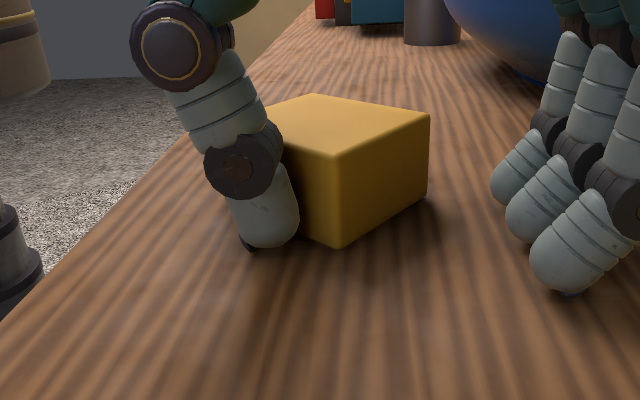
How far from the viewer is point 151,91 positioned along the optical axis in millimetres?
4137

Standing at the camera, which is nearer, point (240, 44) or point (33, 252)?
point (33, 252)

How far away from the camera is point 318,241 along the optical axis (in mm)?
250

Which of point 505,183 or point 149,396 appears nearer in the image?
point 149,396

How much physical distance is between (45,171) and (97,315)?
274.7cm

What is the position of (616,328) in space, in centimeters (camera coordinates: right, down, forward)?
(10.9, 4.7, 18.6)

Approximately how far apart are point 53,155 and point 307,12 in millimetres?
2129

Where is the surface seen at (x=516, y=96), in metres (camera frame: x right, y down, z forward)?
(0.185, -0.098, 0.477)

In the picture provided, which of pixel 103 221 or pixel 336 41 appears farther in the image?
pixel 336 41

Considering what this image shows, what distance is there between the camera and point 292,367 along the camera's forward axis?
17.7cm

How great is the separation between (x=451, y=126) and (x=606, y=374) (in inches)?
10.51

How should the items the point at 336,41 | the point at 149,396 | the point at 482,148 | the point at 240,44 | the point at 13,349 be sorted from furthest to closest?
the point at 240,44 > the point at 336,41 > the point at 482,148 > the point at 13,349 > the point at 149,396

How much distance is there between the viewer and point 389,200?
0.263 m

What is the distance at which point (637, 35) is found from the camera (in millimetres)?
163

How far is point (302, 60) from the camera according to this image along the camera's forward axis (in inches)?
27.48

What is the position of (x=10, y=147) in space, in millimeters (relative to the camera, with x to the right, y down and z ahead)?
(-1835, -311, 2996)

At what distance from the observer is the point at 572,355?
17.5 centimetres

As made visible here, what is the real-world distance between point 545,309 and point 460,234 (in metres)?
0.063

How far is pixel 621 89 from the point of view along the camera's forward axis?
0.195m

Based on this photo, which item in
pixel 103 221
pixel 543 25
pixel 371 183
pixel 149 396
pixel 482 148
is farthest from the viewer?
pixel 543 25

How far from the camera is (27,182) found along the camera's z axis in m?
2.483

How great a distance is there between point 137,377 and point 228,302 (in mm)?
48

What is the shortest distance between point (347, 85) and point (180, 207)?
1.007 ft
